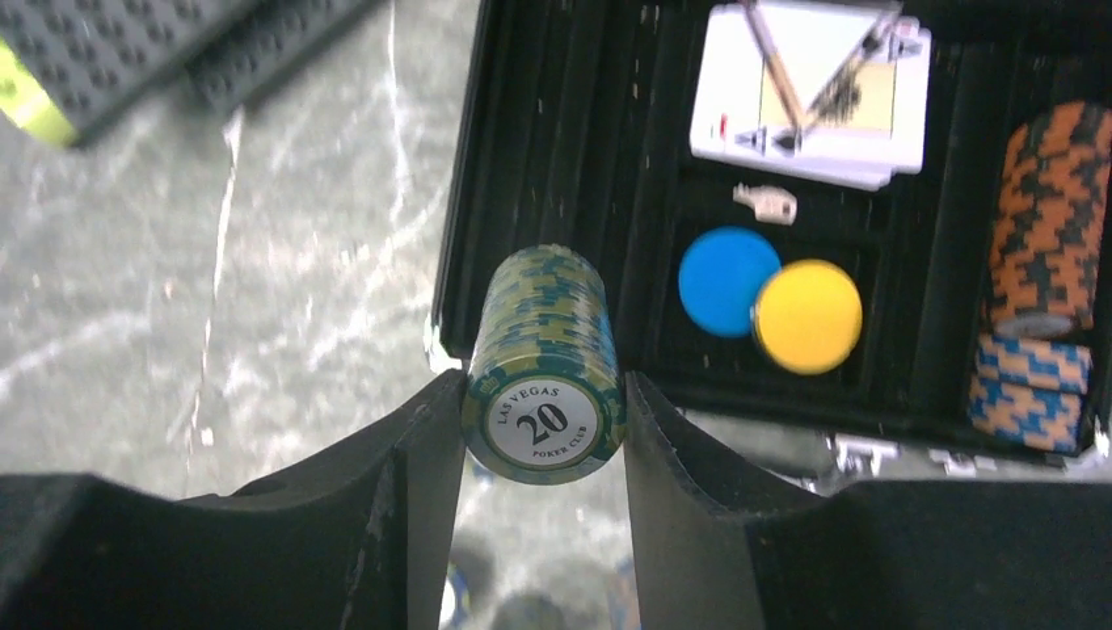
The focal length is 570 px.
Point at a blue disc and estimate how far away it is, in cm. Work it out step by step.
Position in the image: (731, 261)
Opposite edges: (700, 327), (747, 230)
Apparent size = sqrt((747 - 700)^2 + (327 - 230)^2) = 108 px
True size ≈ 5.1 cm
Depth = focal length * true size / apparent size = 570 * 5.1 / 108 = 26.9 cm
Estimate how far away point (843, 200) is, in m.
0.274
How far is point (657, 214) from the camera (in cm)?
27.4
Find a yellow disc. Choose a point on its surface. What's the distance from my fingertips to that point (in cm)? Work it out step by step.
Where the fingertips would meet: at (544, 384), depth ≈ 14.9 cm
Yellow disc: at (808, 301), depth ≈ 26.2 cm
Forward = object depth - fingertip depth = 26.2 - 14.9 = 11.3 cm
Right of the fingertips ≈ 11.7 cm
Down from the fingertips ≈ -2.4 cm
Straight-line distance = sqrt(forward^2 + right^2 + down^2) = sqrt(11.3^2 + 11.7^2 + (-2.4)^2) = 16.4 cm
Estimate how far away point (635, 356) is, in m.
0.271
